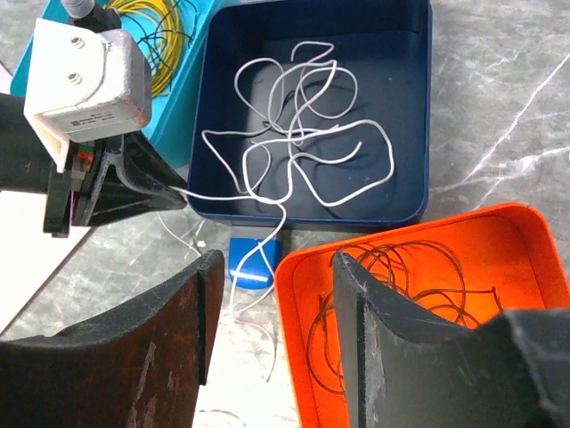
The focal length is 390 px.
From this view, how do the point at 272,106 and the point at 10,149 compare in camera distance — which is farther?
the point at 272,106

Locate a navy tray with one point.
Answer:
[411, 89]

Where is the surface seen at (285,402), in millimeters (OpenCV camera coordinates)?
(0, 155, 317)

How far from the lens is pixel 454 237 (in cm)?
29.9

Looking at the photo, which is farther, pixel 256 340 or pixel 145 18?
pixel 145 18

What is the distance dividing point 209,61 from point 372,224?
196mm

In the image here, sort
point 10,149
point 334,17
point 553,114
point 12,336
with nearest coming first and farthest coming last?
point 10,149
point 553,114
point 334,17
point 12,336

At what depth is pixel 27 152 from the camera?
8.55 inches

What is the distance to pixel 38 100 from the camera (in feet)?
0.548

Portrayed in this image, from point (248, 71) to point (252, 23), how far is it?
44mm

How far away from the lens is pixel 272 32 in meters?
0.359

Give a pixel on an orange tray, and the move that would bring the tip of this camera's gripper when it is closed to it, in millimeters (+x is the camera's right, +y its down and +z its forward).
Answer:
[532, 241], offset (179, 1, 120)

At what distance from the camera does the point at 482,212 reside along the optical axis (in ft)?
0.811

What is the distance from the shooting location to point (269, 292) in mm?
336

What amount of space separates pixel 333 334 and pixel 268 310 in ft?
0.195

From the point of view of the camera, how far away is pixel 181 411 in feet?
0.300

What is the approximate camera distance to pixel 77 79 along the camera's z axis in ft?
0.536

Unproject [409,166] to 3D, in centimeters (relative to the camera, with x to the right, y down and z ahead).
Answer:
(10.3, -4.0, 31.9)

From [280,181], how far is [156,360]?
0.279 metres
